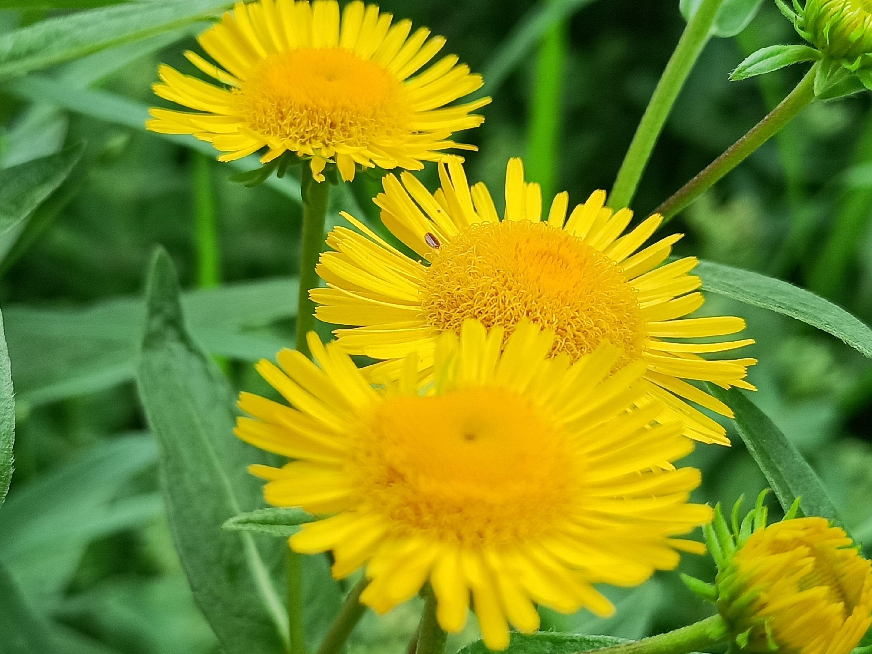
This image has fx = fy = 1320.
I want to know how far the green stem located at column 310, row 253 is from the camera. Measure in centimeters. Tell me briefly.
Answer: Somewhere near 11.4 centimetres.
Which is the more faraway one, the narrow green leaf located at column 778, row 457 or the spot at column 407, row 504? Tell me briefly.
Answer: The narrow green leaf located at column 778, row 457 is deeper.
Depth check: which is nearer the camera, the spot at column 444, row 444 or the spot at column 839, row 11? Tell me briefly.
Answer: The spot at column 444, row 444 is closer to the camera.
How much more distant than the fuzzy flower center located at column 466, row 467 is the spot at column 414, row 106 (centimeters)? Tell me briefly.
Answer: It's 3.3 centimetres farther away.
The yellow flower disc located at column 526, row 286 is how far from the camera (centimeters)? Tell me briefly.
Answer: Roughly 10.5 centimetres.
Measure the straight-line distance from the narrow green leaf located at column 778, row 457 to the yellow flower disc located at column 526, row 286. Measure in centimeters. Tell me briefly.
Answer: Looks like 2.8 centimetres.
Between the spot at column 839, row 11 and the fuzzy flower center located at column 466, row 467, what's the distance (centimeters)? Tell me briefly.
Answer: Just about 5.3 centimetres.
If you stretched a string from the spot at column 444, row 444 straight to the green stem located at column 310, row 253, how long would it be (centimeters)? Tell me briefly.
Answer: Somewhere around 3.0 centimetres.
